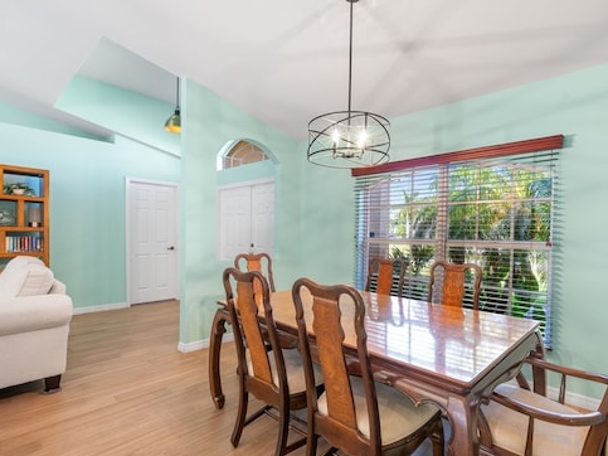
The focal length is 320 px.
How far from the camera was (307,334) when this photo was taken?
157 centimetres

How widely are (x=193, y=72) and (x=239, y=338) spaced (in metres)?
2.70

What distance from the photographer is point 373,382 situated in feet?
4.06

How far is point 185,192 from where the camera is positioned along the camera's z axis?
3415 mm

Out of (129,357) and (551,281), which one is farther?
(129,357)

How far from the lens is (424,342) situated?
1529 mm

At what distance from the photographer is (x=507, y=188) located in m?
2.57

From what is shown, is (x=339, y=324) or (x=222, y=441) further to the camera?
(x=222, y=441)

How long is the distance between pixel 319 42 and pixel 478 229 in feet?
6.83

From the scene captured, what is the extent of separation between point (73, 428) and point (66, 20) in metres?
3.19

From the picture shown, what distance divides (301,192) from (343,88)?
5.16 feet

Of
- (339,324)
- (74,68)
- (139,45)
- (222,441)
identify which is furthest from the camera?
(74,68)

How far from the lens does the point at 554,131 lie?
92.3 inches

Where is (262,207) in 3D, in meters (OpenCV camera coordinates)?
(-0.64, -0.33, 5.25)

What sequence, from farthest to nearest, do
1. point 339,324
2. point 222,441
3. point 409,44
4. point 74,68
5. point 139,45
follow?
point 74,68 → point 139,45 → point 409,44 → point 222,441 → point 339,324

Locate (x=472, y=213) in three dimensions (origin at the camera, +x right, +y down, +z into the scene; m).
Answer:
(1.52, -0.13, 2.80)

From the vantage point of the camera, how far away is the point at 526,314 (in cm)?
247

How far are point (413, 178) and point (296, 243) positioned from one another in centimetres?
181

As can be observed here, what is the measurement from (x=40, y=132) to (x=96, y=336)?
2879 mm

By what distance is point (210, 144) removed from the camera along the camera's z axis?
11.8ft

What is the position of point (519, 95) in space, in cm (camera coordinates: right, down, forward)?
(178, -109, 253)

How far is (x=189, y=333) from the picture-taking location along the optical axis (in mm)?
3455

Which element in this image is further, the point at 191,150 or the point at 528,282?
the point at 191,150
